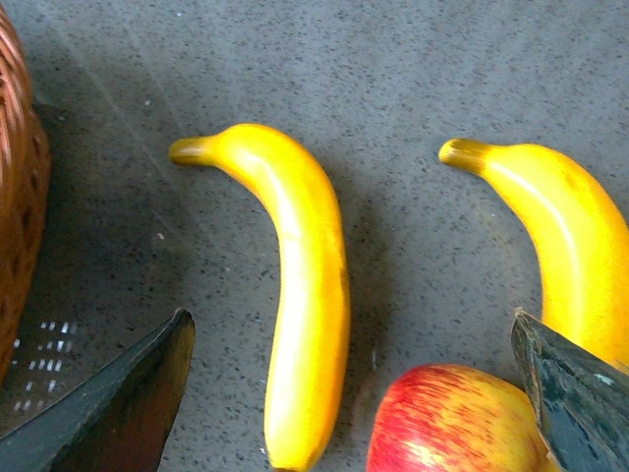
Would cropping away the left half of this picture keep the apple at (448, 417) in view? yes
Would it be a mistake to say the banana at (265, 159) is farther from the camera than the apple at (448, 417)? no
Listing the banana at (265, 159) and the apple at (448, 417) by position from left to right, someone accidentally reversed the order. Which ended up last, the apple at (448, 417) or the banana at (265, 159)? the banana
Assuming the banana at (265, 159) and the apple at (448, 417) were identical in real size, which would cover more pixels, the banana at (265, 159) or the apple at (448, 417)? the apple
